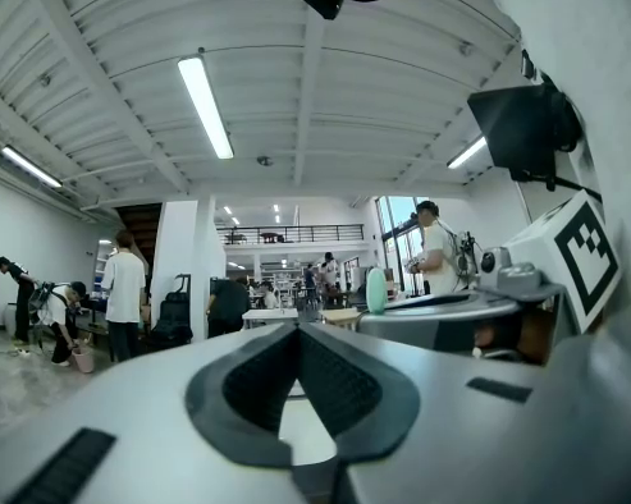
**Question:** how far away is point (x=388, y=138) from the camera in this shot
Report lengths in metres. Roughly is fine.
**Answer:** About 2.01 m

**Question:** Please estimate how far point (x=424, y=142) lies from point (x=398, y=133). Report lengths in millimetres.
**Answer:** About 437 mm

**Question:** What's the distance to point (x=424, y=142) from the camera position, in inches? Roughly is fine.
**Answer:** About 81 in

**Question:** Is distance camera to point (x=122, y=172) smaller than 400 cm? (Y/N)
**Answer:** Y

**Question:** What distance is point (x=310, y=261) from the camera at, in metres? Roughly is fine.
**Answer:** About 3.53 m

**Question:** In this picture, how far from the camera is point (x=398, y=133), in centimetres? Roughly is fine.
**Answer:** About 192 cm

